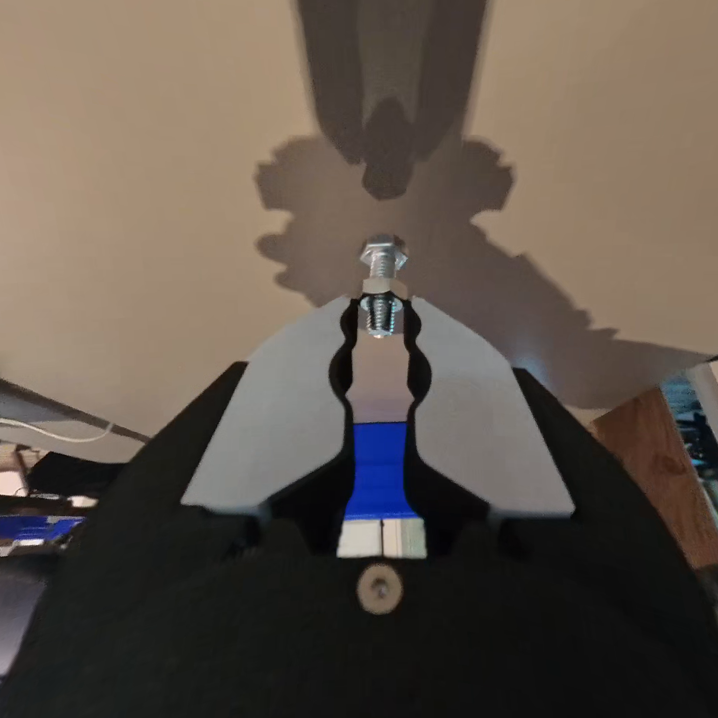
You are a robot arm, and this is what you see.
**Question:** How far away does the point at [41, 489] sit from the point where this was shot? Roughly is fine. Answer in a sentence.
**Answer:** The camera's distance to the point at [41, 489] comes out to 82 inches.

**Question:** What's the distance from my viewpoint to the point at [493, 196]? Roughly is fine. Answer in a sentence.
**Answer:** The image puts the point at [493, 196] at a depth of 6 inches.

**Question:** Now determine: the point at [329, 74] or the point at [213, 523], which is farther from the camera? Answer in a sentence.
**Answer:** Between the point at [329, 74] and the point at [213, 523], the object deeper in the scene is the point at [329, 74].

**Question:** Distance from camera to the point at [312, 590]: does it exceed 1.1 inches?
**Answer:** Yes

**Question:** Range to the point at [11, 491]? Roughly is fine. Answer in a sentence.
**Answer:** From the lens, the point at [11, 491] is about 196 inches away.

**Question:** Quick one: depth of the point at [304, 493]? Roughly is fine. Answer in a sentence.
**Answer:** The camera is separated from the point at [304, 493] by 3 inches.

